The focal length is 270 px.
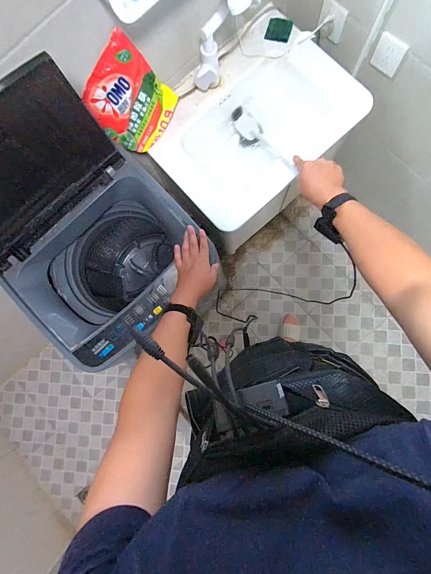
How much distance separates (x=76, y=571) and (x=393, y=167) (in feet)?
4.40

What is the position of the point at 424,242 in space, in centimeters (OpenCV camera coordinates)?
(89.4, -19.1, 117.0)

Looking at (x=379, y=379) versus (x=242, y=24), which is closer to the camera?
(x=242, y=24)

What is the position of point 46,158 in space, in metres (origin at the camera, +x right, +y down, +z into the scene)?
(-0.373, -0.285, 0.605)

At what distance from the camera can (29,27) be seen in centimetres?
51.8

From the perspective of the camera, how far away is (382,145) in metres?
1.02

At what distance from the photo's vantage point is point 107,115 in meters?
0.76

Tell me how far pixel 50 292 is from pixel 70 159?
0.38 meters

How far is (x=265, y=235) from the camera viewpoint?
168.0 centimetres

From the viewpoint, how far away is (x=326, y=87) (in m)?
0.85

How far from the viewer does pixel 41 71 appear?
1.512 ft

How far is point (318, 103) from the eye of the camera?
0.87m

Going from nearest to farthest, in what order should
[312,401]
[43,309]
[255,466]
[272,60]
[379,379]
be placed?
[255,466] → [312,401] → [43,309] → [272,60] → [379,379]

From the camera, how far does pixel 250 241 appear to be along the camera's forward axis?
1693mm

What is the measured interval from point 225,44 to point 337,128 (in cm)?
44.6

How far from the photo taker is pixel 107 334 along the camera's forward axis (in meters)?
0.73

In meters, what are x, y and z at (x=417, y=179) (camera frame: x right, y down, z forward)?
(0.765, -0.407, 1.037)

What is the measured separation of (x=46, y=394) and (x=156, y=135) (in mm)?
1715

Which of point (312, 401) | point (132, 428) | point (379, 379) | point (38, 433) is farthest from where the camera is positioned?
point (38, 433)

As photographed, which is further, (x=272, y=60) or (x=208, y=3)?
(x=272, y=60)

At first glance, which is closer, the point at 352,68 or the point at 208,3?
the point at 208,3

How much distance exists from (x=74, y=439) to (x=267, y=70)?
2.15 meters

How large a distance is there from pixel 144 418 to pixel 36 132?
0.58 meters
